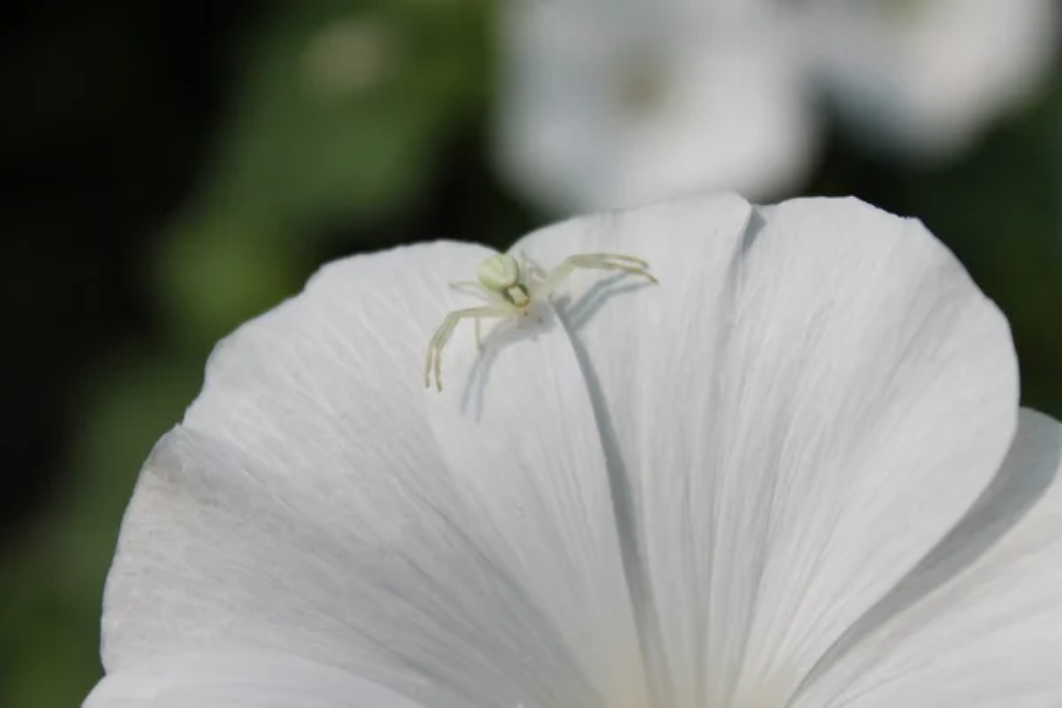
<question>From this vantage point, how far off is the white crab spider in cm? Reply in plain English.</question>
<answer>Close to 18.1 centimetres.</answer>
